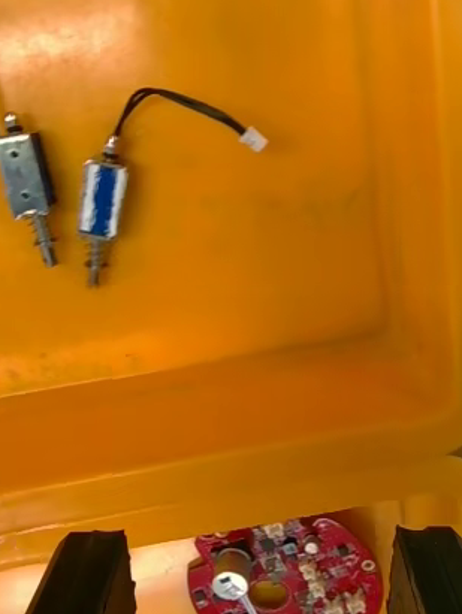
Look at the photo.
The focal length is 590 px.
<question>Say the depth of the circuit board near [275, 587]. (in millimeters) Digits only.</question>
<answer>286</answer>
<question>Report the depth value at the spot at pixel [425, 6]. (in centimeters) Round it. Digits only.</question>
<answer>16</answer>
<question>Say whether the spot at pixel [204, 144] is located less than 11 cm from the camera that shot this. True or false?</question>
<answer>False.</answer>
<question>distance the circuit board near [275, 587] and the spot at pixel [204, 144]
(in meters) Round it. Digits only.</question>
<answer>0.21</answer>
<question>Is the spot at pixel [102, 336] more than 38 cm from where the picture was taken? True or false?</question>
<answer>False.</answer>
